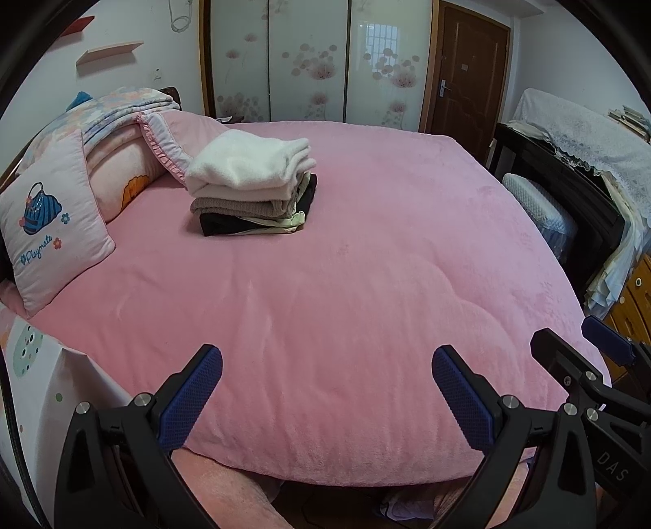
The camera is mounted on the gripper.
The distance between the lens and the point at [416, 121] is 1821 mm.
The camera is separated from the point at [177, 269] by 456 mm.
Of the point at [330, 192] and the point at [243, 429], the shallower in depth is the point at [243, 429].
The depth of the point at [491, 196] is 727 mm.
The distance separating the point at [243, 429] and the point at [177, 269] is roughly 350 mm.
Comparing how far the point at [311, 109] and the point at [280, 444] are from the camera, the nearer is the point at [280, 444].
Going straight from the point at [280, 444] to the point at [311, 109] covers 2349 mm.
